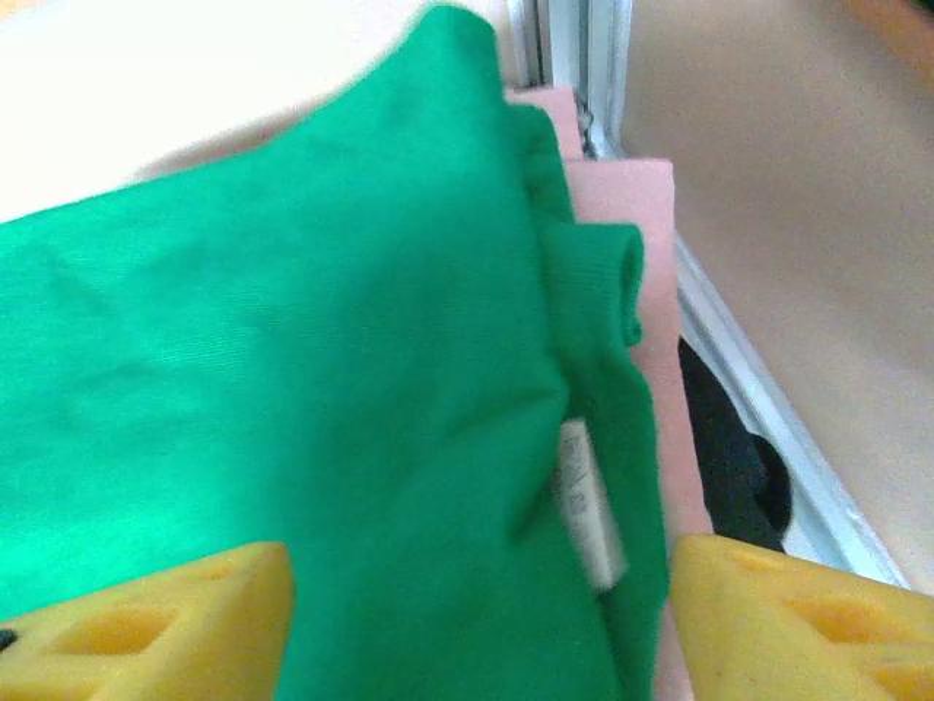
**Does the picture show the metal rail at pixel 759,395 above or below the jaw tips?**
above

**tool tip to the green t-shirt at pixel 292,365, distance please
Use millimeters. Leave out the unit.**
57

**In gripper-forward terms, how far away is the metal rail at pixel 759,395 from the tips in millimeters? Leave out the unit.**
152

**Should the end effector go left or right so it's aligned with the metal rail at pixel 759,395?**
right

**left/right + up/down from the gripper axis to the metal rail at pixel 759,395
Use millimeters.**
right 127 / down 56

